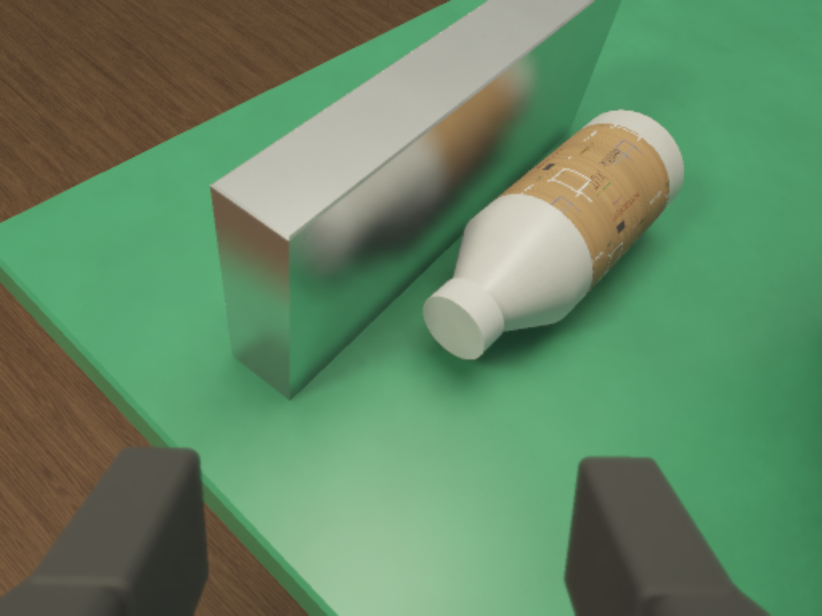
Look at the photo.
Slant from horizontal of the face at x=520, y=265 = 33 degrees
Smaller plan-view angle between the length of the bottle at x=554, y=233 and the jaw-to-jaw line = 50 degrees
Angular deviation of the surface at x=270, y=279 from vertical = 0 degrees
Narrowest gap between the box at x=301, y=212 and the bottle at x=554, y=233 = 1.0cm
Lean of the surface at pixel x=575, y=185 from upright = 89 degrees
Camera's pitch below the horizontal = 53 degrees
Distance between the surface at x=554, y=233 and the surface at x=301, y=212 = 11.0cm
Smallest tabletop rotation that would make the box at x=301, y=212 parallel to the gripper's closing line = 53 degrees
